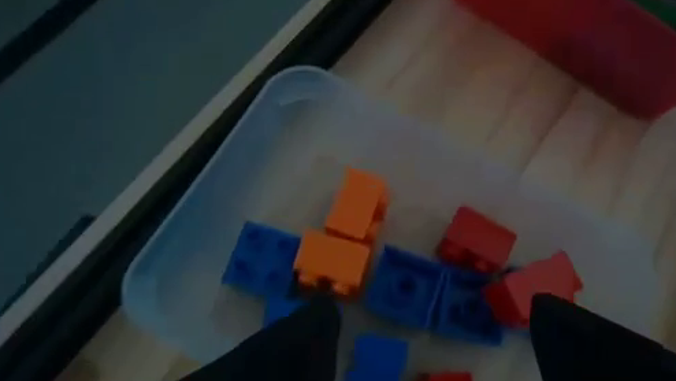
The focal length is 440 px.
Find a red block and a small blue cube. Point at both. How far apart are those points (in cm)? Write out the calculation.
Red block: at (475, 246), depth ≈ 21.0 cm
Small blue cube: at (259, 273), depth ≈ 20.6 cm
Difference across the image ≈ 10.2 cm
Depth difference = 21.0 − 20.6 = 0.4 cm
Straight-line distance = √(difference across the image² + depth difference²) = √(10.2² + 0.4²) = 10.2 cm
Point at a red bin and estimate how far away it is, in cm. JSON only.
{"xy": [585, 28], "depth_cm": 24.9}
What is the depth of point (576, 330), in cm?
8.5
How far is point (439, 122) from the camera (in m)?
0.264
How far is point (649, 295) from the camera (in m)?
0.248
